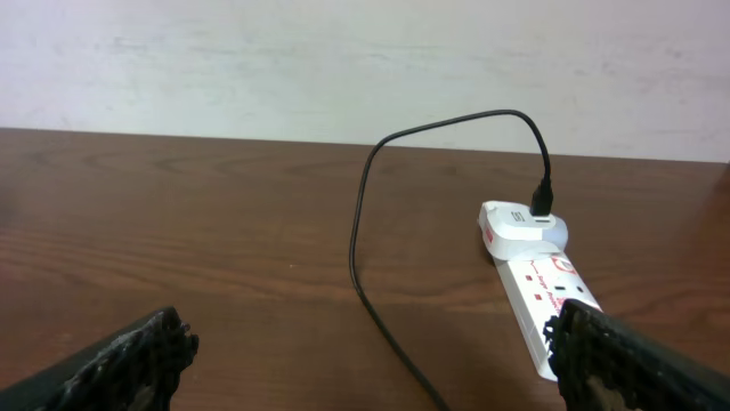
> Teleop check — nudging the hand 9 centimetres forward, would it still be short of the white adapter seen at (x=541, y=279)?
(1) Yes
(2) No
(1)
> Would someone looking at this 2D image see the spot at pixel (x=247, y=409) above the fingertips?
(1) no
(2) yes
(1)
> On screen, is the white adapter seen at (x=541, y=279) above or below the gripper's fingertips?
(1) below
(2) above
(2)
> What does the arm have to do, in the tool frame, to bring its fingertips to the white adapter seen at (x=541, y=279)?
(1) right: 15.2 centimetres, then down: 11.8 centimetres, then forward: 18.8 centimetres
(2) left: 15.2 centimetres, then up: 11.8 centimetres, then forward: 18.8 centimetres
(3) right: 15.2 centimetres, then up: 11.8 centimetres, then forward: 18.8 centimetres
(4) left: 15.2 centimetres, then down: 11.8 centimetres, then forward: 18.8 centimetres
(1)
